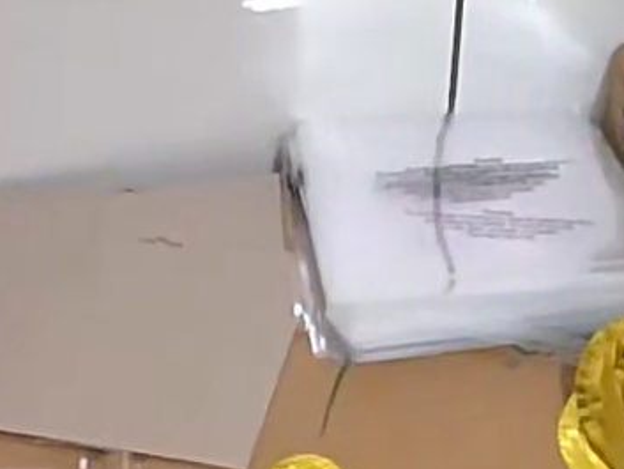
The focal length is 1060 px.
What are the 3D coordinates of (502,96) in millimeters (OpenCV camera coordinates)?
(140, -101, 760)

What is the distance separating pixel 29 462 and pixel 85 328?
16.7cm

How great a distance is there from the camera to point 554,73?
0.766 metres

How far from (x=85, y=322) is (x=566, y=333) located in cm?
30.5

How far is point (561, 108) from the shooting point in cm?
77.7

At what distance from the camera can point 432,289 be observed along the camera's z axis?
0.778m

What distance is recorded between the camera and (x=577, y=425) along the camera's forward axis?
53.4cm

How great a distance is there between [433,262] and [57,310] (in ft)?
0.881

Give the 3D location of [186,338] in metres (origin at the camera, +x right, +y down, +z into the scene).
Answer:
(-0.083, 0.069, 0.725)

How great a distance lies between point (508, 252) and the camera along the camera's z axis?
78.3 cm

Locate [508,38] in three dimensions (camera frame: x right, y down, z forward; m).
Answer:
(0.141, -0.141, 0.741)

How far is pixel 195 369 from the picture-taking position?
28.57 inches

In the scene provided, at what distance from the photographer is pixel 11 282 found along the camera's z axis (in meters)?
0.663

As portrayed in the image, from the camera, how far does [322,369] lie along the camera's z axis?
574 mm

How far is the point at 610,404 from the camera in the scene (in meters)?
0.533
